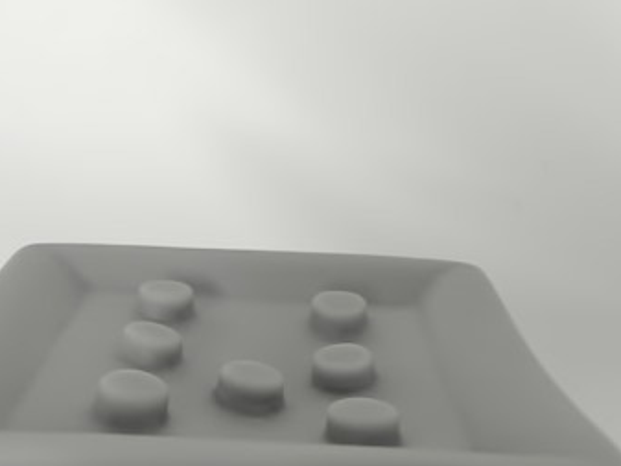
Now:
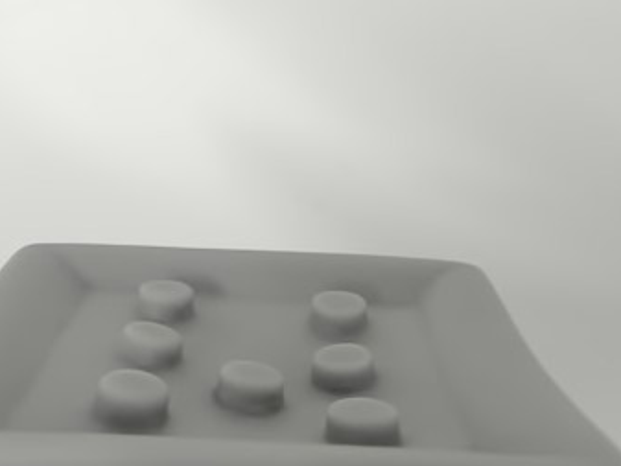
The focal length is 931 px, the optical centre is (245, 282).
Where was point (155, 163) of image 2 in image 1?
[364, 159]
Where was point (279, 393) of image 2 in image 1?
moved
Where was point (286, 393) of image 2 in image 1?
moved
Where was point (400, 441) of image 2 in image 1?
on the gripper
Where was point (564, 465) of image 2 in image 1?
on the gripper
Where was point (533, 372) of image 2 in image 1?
on the gripper
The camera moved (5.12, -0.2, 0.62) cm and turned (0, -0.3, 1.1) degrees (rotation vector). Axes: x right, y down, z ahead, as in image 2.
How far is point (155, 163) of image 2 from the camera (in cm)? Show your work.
Same point in image 1: (364, 159)
Lens distortion: small
Corrected for the turn = (364, 159) rotated by (0, 0.3, -1.1) degrees = (367, 157)
Shift in x = 367 - 155 = 212 px
Pixels from centre = 367 - 245 = 122 px
Depth = (focal length * move right - pixels from centre * move ahead) / shift = (931 * 5.12 - 122 * 0.62) / 212 = (4766.72 - 75.64) / 212 = 4691.08 / 212 = 22.1 cm
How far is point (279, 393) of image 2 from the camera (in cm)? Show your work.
Same point in image 1: it moved, so can't triangulate
Depth: about 7.8 cm
